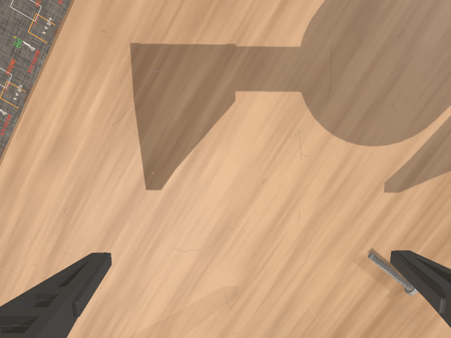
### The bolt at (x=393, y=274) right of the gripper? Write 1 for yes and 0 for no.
1

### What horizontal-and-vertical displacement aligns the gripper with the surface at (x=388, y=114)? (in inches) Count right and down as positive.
[2.3, -1.8]

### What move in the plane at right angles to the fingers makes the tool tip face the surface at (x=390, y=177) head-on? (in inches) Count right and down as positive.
[2.4, -0.7]

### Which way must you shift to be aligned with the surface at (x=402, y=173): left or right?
right

